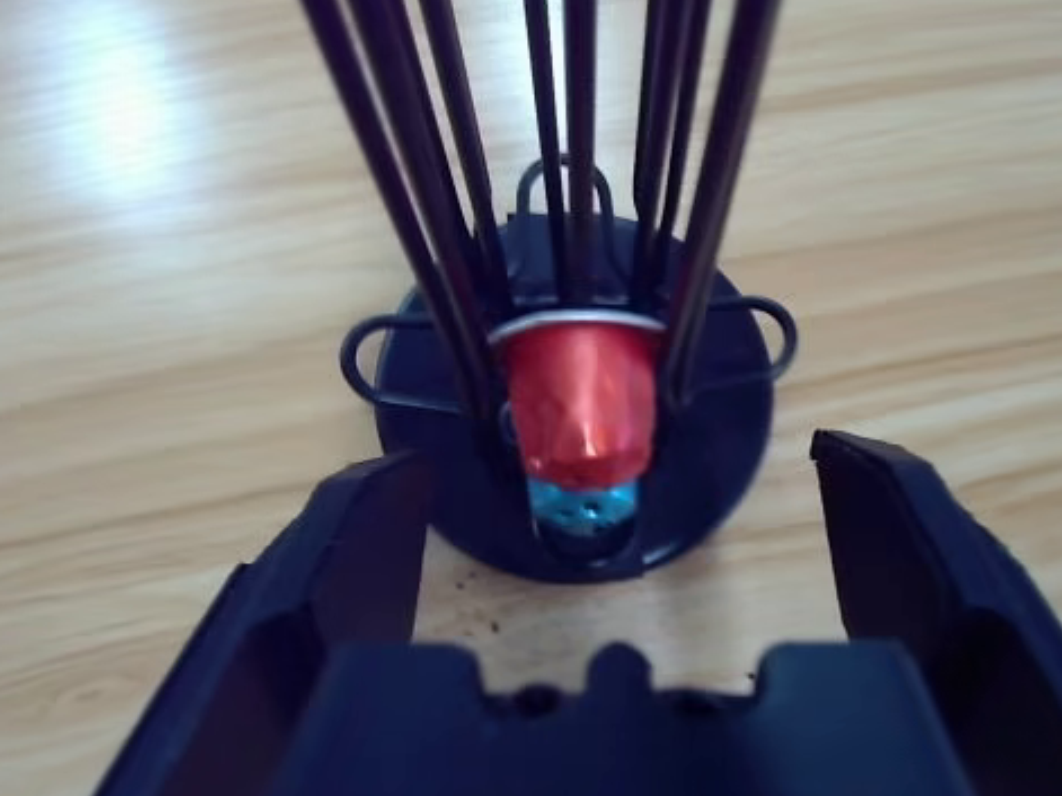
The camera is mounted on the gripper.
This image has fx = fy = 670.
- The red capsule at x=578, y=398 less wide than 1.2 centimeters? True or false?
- False.
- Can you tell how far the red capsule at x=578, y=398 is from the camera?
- 11.8 centimeters.
